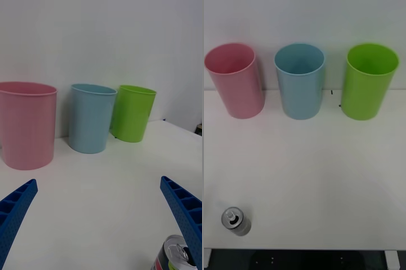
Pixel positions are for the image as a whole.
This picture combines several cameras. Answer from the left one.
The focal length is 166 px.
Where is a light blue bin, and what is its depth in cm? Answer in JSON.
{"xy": [89, 117], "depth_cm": 54.7}
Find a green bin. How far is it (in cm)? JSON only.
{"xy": [132, 113], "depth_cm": 68.7}
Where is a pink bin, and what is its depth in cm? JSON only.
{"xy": [25, 124], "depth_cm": 42.2}
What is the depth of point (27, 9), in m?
0.453
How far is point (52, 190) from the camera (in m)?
0.427
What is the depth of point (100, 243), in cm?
31.9
